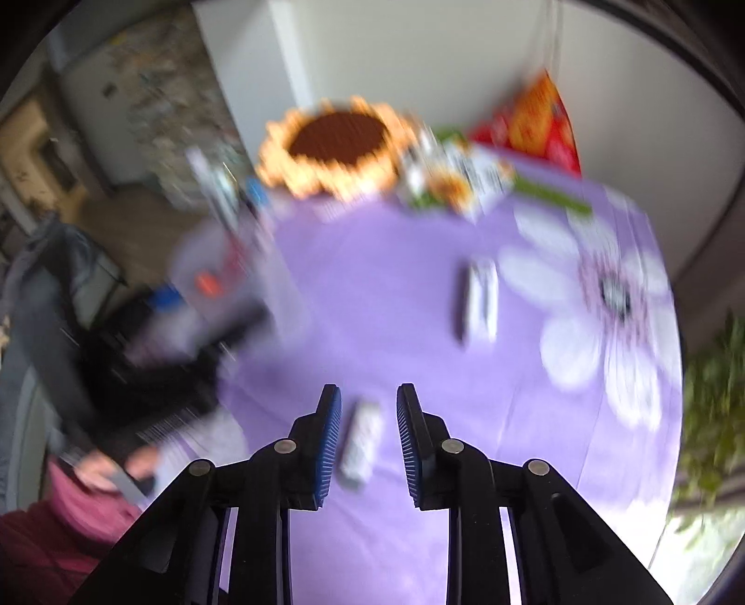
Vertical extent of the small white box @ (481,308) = 2 cm
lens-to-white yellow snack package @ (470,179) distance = 27 cm
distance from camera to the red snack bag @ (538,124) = 32 cm
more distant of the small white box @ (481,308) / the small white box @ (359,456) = The small white box @ (481,308)
